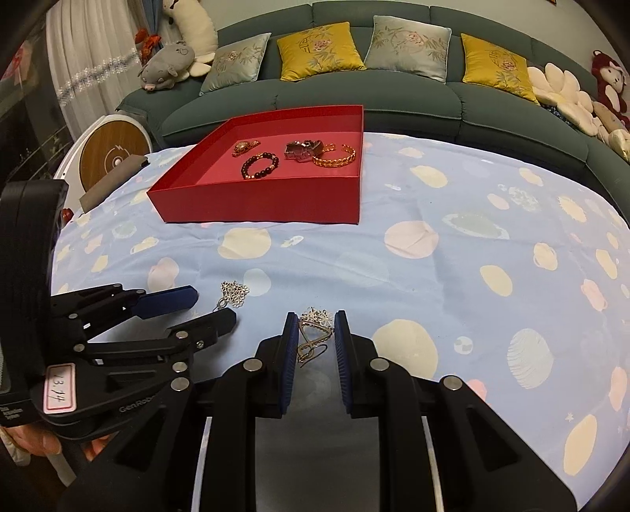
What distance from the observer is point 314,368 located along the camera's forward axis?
137mm

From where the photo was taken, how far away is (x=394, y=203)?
22.8 centimetres

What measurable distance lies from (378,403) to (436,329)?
0.10 m

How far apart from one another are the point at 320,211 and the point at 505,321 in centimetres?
17.8

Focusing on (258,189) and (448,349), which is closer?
(448,349)

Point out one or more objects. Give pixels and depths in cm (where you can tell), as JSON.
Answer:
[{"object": "round wooden board", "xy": [112, 158]}, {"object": "green sofa", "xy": [354, 99], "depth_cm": 71.8}]

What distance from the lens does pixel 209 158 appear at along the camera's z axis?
333 mm

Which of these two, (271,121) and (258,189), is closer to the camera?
(258,189)

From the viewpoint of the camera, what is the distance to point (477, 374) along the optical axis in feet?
0.37

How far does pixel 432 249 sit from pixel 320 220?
10.2cm

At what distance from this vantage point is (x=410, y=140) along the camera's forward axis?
322 mm

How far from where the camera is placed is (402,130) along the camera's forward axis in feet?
2.47

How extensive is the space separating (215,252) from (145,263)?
3.73 inches

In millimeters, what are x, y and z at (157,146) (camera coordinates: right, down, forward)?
(-888, -612, 1051)

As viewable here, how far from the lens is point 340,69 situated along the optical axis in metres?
0.90

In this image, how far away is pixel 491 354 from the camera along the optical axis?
4.71 inches

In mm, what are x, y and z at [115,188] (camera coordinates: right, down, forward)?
(-455, -153, 398)

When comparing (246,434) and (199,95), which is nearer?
(246,434)
